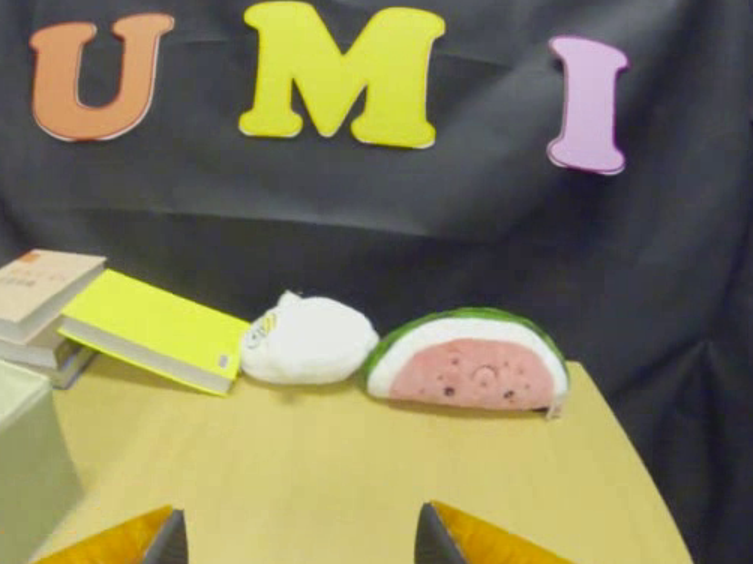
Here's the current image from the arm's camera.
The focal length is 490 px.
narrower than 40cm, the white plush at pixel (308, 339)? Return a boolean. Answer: true
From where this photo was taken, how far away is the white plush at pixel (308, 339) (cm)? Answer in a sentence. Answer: In this image, the depth of the white plush at pixel (308, 339) is roughly 67.4cm.
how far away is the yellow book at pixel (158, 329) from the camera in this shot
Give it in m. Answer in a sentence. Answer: The estimated depth of the yellow book at pixel (158, 329) from the camera is 0.688m.
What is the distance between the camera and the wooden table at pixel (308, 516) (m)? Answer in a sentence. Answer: The distance between the lens and the wooden table at pixel (308, 516) is 0.464m.
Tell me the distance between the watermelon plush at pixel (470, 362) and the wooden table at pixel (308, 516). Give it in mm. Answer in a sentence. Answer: As the crow flies, the watermelon plush at pixel (470, 362) to the wooden table at pixel (308, 516) is 328mm.
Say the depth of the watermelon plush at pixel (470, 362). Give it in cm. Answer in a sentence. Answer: The watermelon plush at pixel (470, 362) lies at roughly 63.7cm from the camera.
